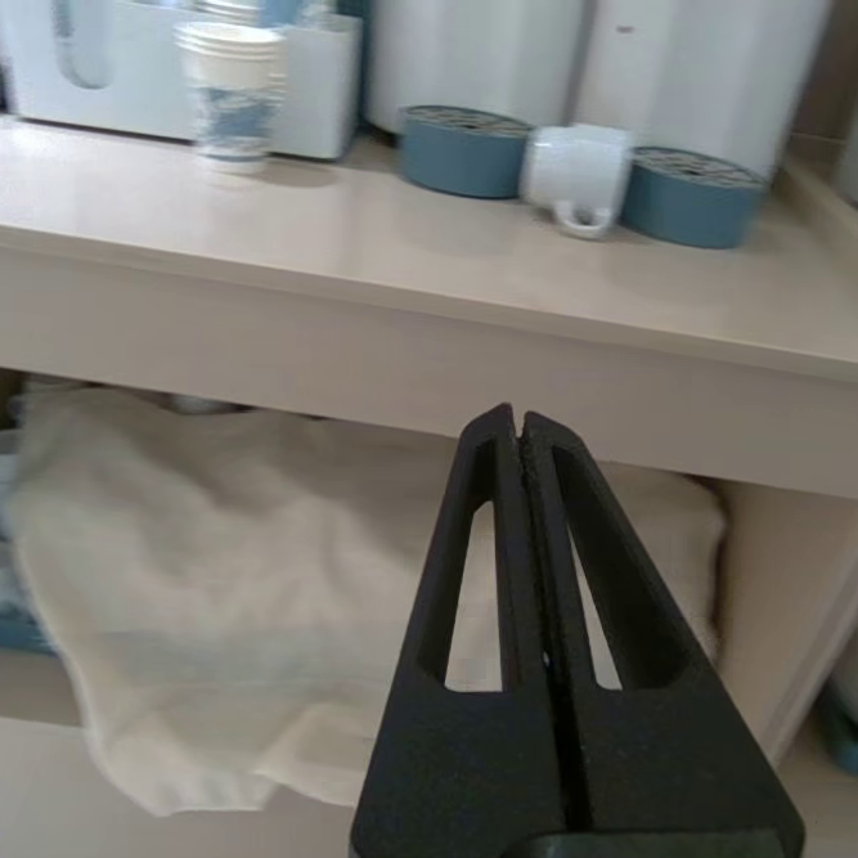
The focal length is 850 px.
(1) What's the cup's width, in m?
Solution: 0.082 metres
